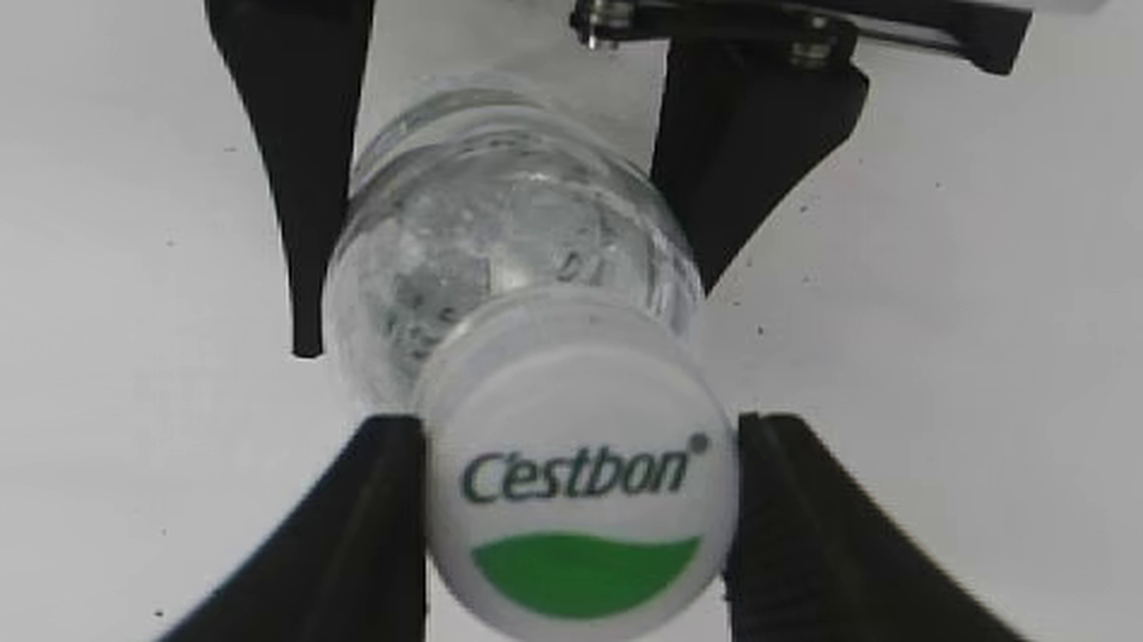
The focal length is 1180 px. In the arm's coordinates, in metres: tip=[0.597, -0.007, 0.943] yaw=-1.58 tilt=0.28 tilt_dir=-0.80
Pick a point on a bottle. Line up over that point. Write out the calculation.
Bottle: pixel (559, 479)
Where the gripper would land: (584, 508)
Offset right in the picture ≈ -0.005 m
Offset up in the picture ≈ 0.010 m
Picture right, in the arm's axes = (cos(yaw), sin(yaw)) = (cos(-1.58), sin(-1.58)) = (-0.009, -1.000)
Picture up, in the arm's axes = (-sin(yaw), cos(yaw)) = (1.000, -0.009)
Move = offset right × picture right + offset up × picture up = -0.005 × (-0.009, -1.000) + 0.010 × (1.000, -0.009) = (0.010, 0.005) m
New position = tip + move = (0.597, -0.007) + (0.010, 0.005) = (0.607, -0.002) m
Length of the move = √(0.010² + 0.005²) = 0.011 m
Lined up before the move (within 0.02 m)? 0.011 < 0.02, so yes
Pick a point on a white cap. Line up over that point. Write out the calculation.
White cap: pixel (581, 438)
Where the gripper would land: (584, 508)
Offset right in the picture ≈ -0.003 m
Offset up in the picture ≈ 0.013 m
Picture right, in the arm's axes = (cos(yaw), sin(yaw)) = (cos(-1.58), sin(-1.58)) = (-0.009, -1.000)
Picture up, in the arm's axes = (-sin(yaw), cos(yaw)) = (1.000, -0.009)
Move = offset right × picture right + offset up × picture up = -0.003 × (-0.009, -1.000) + 0.013 × (1.000, -0.009) = (0.013, 0.003) m
New position = tip + move = (0.597, -0.007) + (0.013, 0.003) = (0.610, -0.004) m
Length of the move = √(0.013² + 0.003²) = 0.013 m
Lined up before the move (within 0.02 m)? 0.013 < 0.02, so yes
